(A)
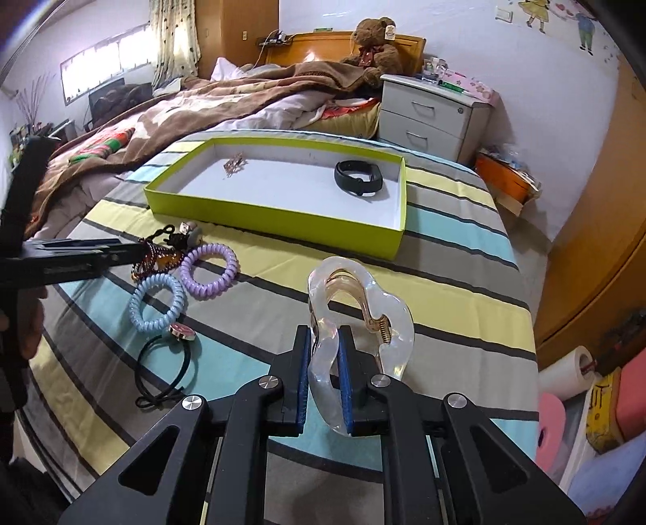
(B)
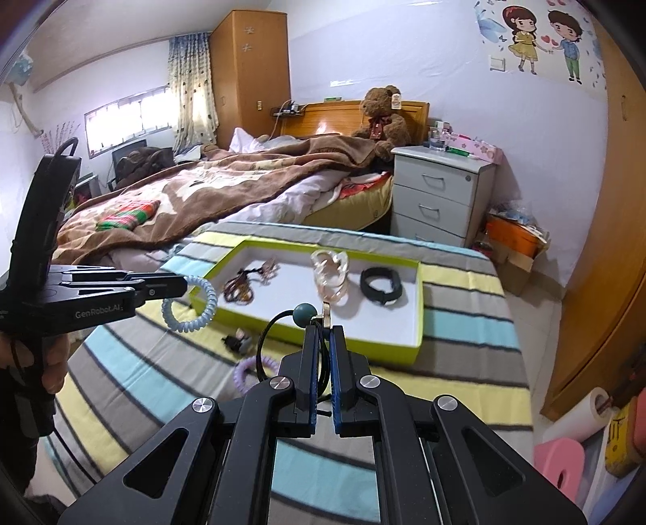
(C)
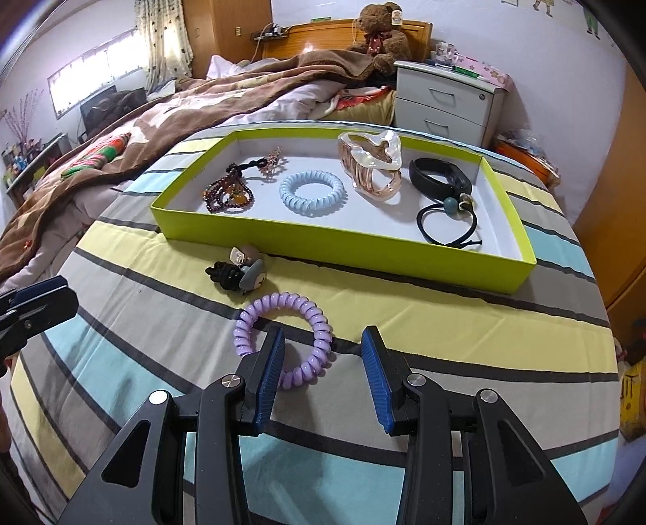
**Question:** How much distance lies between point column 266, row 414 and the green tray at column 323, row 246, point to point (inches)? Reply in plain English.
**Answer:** Looks like 3.8 inches.

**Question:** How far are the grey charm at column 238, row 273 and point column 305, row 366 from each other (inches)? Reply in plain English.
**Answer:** About 2.5 inches, straight-line.

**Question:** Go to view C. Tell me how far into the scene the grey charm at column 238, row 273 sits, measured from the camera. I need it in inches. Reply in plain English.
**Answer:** 5.4 inches from the camera.

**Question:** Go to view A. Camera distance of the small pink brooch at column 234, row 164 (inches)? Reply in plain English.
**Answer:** Roughly 12.0 inches from the viewpoint.

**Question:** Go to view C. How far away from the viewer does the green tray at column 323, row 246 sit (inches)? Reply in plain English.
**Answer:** I'd estimate 5.6 inches.

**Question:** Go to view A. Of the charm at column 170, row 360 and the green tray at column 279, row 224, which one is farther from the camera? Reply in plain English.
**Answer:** The green tray is further.

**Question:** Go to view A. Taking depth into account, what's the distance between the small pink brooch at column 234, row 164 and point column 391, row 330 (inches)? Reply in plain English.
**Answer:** They're about 12.0 inches apart.

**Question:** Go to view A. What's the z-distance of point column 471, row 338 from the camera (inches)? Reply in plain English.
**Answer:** The depth is 6.2 inches.

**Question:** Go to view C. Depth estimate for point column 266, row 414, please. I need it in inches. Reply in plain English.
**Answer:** 2.9 inches, roughly.

